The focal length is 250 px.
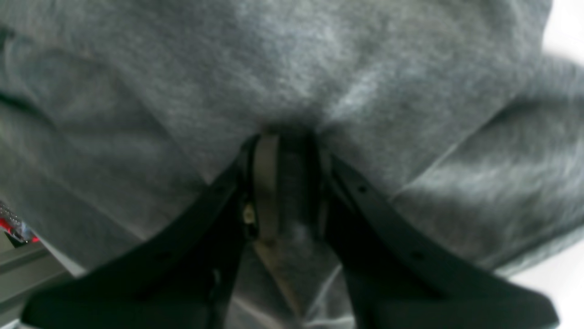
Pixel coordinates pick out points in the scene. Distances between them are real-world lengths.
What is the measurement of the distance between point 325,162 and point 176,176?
0.074 metres

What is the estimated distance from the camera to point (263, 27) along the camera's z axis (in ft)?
0.332

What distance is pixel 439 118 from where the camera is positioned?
0.098 m

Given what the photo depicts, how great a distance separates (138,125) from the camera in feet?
0.387

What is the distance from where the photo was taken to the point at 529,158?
9.6 centimetres

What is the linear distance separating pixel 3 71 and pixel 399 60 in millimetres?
191

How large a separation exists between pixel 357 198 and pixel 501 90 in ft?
0.238

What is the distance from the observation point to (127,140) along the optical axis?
120 millimetres

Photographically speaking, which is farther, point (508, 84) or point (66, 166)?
point (66, 166)

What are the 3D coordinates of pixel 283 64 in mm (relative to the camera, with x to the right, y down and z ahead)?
(-3, -40, 100)

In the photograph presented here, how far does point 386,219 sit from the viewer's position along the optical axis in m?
0.068

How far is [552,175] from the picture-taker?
0.101 metres

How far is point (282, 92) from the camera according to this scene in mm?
103

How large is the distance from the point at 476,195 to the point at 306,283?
8.0 centimetres

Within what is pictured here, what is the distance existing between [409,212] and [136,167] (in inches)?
5.10

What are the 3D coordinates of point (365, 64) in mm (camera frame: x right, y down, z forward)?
(28, -39, 96)

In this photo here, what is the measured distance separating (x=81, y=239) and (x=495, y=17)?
21.5 centimetres

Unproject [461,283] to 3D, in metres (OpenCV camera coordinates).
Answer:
(0.034, 0.024, 0.050)

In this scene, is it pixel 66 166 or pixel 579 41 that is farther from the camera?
pixel 66 166

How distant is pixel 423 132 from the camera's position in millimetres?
100
